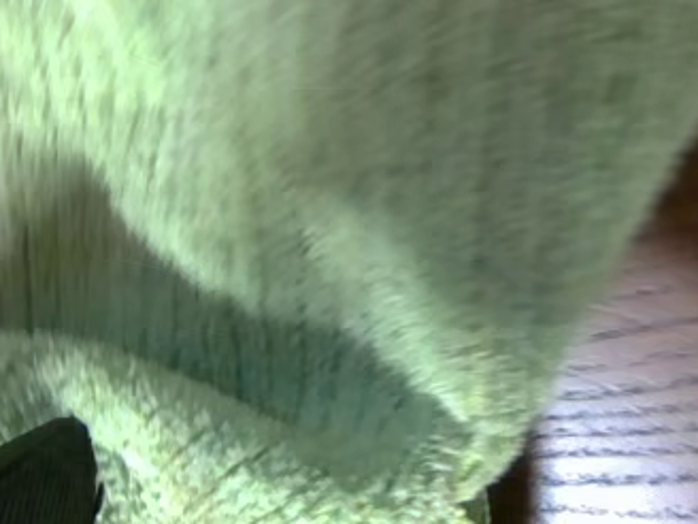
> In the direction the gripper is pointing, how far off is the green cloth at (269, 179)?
2 inches
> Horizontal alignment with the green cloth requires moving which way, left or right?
left
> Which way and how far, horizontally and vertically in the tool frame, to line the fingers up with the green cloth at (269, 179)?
1 inch to the left, 1 inch up
